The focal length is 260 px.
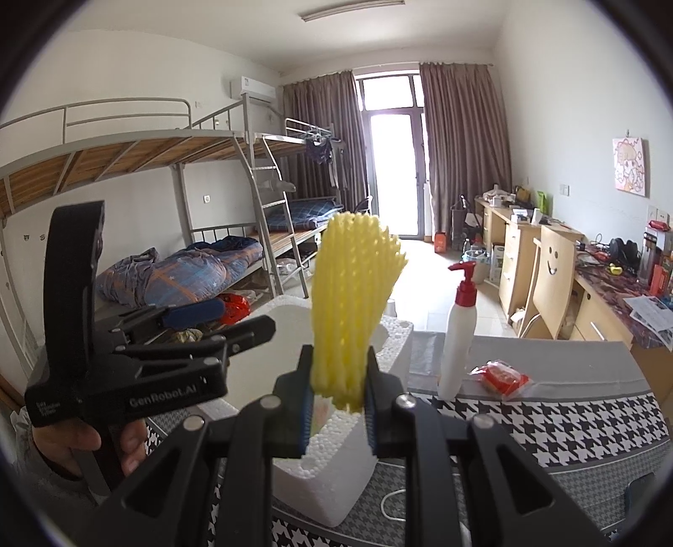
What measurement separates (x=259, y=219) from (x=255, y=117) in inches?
92.24

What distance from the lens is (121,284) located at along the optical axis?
137.8 centimetres

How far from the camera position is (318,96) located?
3140 millimetres

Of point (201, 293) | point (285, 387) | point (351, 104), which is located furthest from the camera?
point (351, 104)

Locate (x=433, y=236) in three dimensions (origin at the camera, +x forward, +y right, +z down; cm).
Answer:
(347.1, 136.6, -72.3)

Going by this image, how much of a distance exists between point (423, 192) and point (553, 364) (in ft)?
11.721

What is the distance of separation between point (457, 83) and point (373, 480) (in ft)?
13.326

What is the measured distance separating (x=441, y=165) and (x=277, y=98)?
2.696 m

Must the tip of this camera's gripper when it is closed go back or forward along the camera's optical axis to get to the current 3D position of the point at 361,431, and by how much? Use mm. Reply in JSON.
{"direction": "forward", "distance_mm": 29}

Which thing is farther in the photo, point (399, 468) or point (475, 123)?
point (475, 123)

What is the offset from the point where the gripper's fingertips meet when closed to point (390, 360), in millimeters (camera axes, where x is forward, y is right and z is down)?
(67, 41, 22)

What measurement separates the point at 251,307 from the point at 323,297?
221.2 centimetres

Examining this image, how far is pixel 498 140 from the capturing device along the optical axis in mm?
2573

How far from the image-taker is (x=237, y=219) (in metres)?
2.996

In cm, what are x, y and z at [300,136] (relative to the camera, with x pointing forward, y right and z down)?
(252.5, -41.4, -168.5)

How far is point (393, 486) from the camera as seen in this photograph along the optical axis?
0.220m

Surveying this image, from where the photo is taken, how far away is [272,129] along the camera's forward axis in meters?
3.391

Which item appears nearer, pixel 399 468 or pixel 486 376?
pixel 399 468

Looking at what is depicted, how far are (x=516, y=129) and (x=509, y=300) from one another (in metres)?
2.305

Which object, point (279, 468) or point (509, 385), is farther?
point (509, 385)

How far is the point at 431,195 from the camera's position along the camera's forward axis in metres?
3.272

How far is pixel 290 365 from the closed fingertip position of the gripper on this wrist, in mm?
206

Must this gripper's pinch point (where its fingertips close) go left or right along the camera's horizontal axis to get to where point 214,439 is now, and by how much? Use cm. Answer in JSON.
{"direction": "left", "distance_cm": 3.8}

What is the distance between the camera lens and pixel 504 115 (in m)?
2.369

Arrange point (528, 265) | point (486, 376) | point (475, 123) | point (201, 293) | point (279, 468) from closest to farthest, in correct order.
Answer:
point (279, 468) < point (486, 376) < point (201, 293) < point (528, 265) < point (475, 123)

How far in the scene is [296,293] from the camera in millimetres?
2425

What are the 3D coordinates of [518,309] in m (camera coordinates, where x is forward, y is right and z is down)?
(1.464, 1.252, 0.157)
